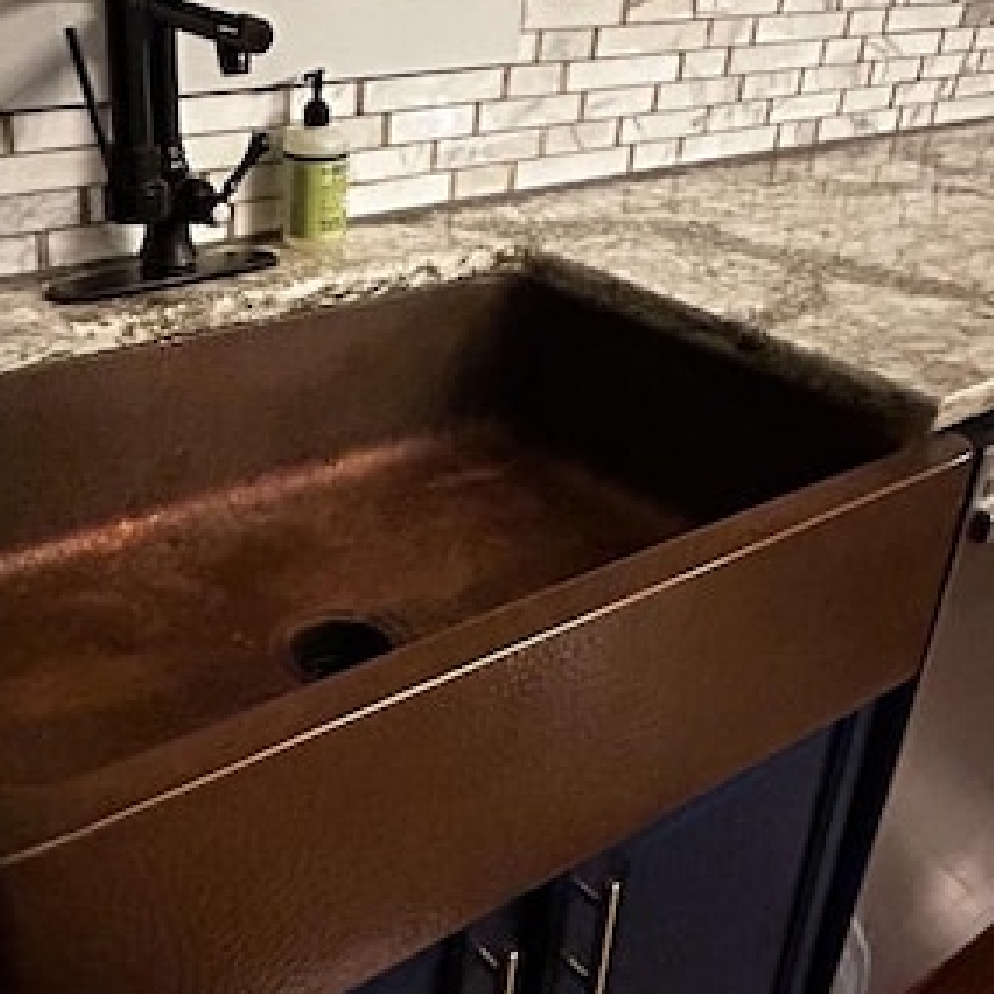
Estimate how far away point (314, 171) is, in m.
1.312
